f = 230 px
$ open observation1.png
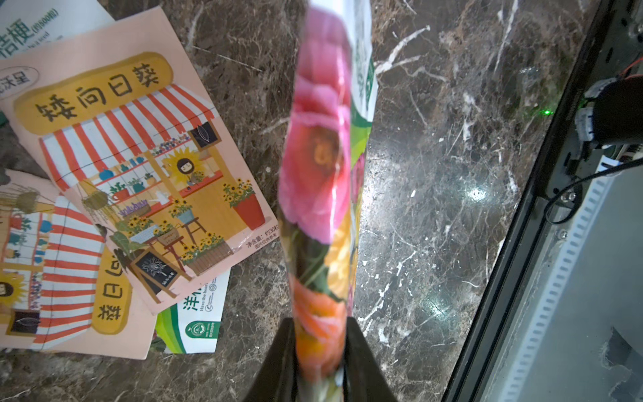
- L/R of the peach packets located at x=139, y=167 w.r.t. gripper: Left.
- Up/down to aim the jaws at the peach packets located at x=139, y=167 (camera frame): Up.
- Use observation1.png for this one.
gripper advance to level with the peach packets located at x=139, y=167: 9cm.
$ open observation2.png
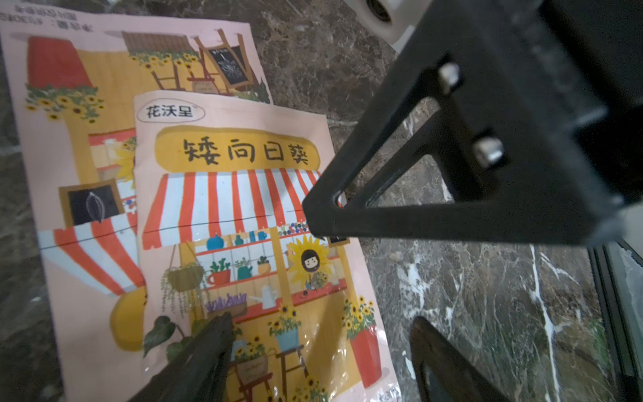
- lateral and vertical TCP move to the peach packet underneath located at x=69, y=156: 11cm to the left and 6cm up.
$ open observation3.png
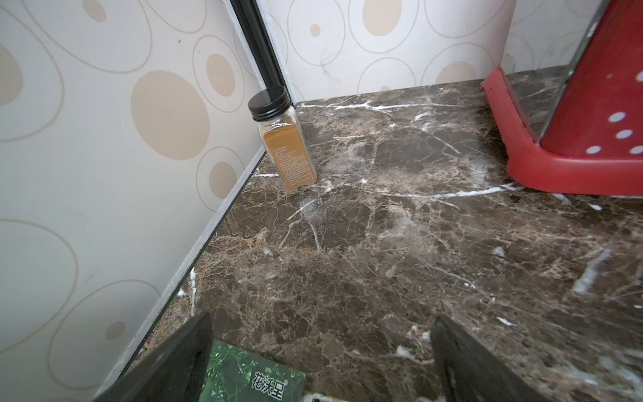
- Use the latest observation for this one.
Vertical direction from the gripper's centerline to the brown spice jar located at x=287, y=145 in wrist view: Up.
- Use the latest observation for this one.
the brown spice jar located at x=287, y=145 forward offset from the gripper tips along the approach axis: 18cm.
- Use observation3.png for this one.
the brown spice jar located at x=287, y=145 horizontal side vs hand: Left.
